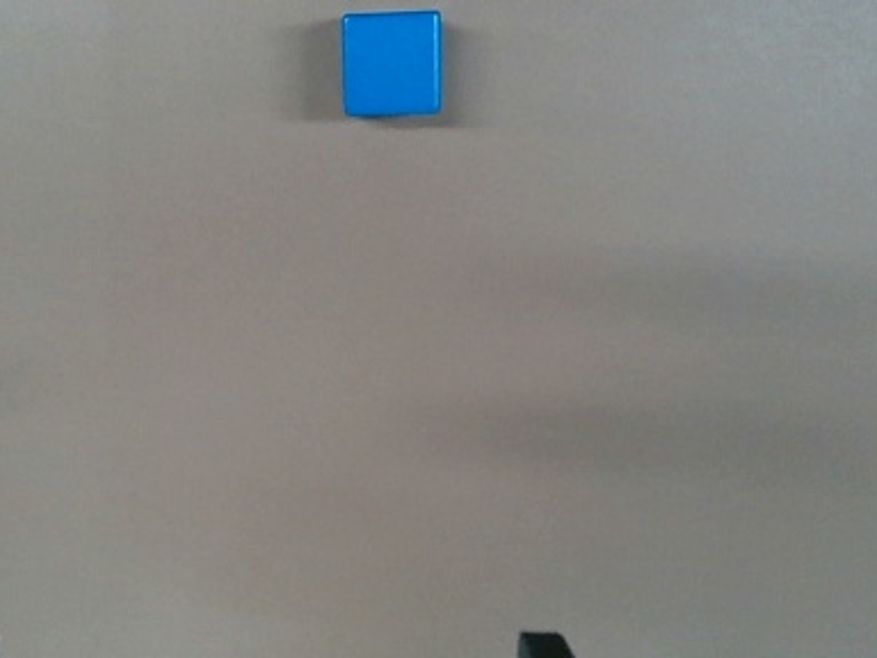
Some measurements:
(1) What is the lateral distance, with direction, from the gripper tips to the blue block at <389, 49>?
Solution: 45 mm right.
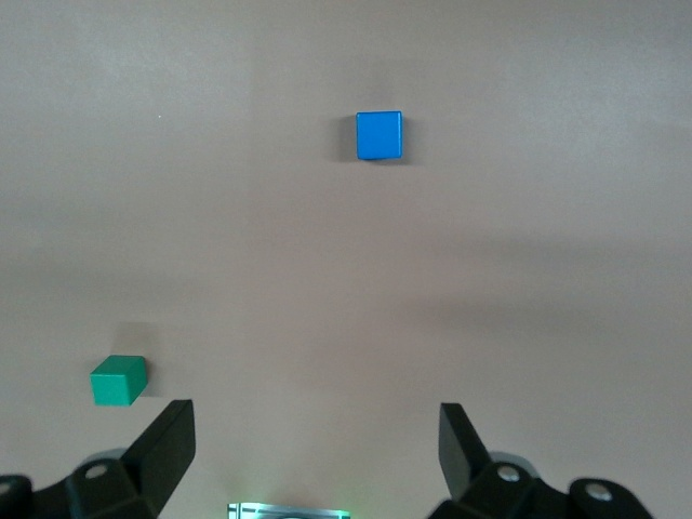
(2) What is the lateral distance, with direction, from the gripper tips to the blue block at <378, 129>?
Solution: 46 mm right.
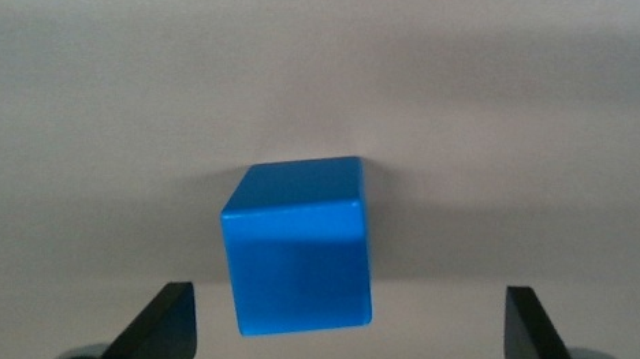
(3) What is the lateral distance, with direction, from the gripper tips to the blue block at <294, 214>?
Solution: 21 mm left.
